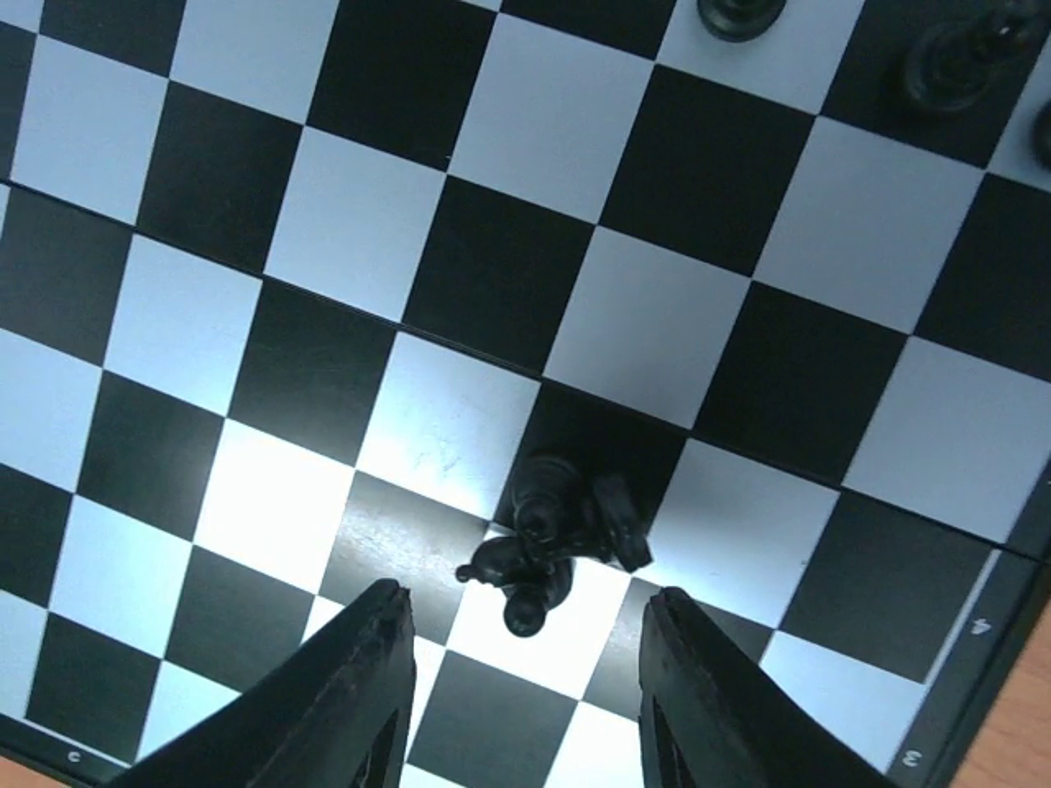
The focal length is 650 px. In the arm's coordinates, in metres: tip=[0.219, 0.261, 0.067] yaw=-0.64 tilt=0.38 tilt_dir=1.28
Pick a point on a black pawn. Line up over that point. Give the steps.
Black pawn: at (954, 61)
Where the gripper would land: (553, 550)
Offset right in the picture ≈ 0.066 m
Offset up in the picture ≈ 0.084 m
Picture right, in the arm's axes = (cos(yaw), sin(yaw)) = (cos(-0.64), sin(-0.64)) = (0.802, -0.597)
Picture up, in the arm's axes = (-sin(yaw), cos(yaw)) = (0.597, 0.802)
Move = offset right * picture right + offset up * picture up = 0.066 * (0.802, -0.597) + 0.084 * (0.597, 0.802) = (0.103, 0.028) m
Target = tip + move = (0.219, 0.261) + (0.103, 0.028) = (0.322, 0.289) m
Length of the move = sqrt(0.103^2 + 0.028^2) = 0.107 m
Lined up already (within 0.02 m)? 0.107 >= 0.02, so no
